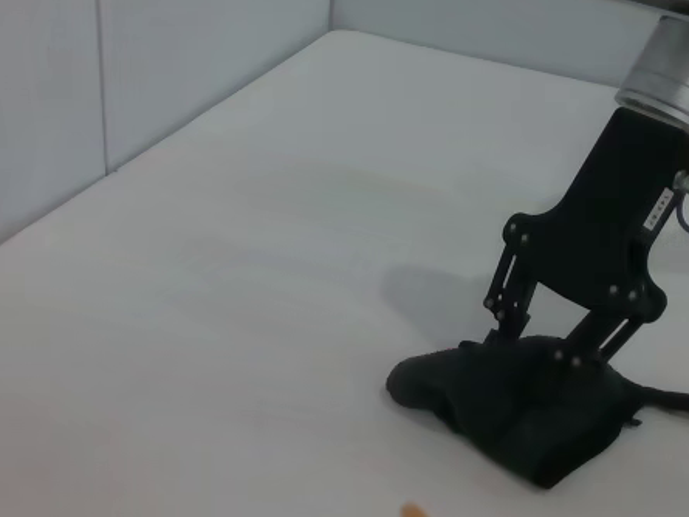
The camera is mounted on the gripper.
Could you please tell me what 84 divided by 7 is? It is 12
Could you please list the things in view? There is a black robot gripper, a crumpled dark cloth, a white surface and pale grey walls.
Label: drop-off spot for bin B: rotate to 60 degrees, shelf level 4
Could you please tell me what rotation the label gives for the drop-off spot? 60 degrees
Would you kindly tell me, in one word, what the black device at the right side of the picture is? Gripper
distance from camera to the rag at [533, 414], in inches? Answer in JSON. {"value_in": 18.3}
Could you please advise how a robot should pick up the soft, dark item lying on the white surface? Pinch a raised fold of the fabric gently but firmly, then lift it slowly so it doesn't slip.
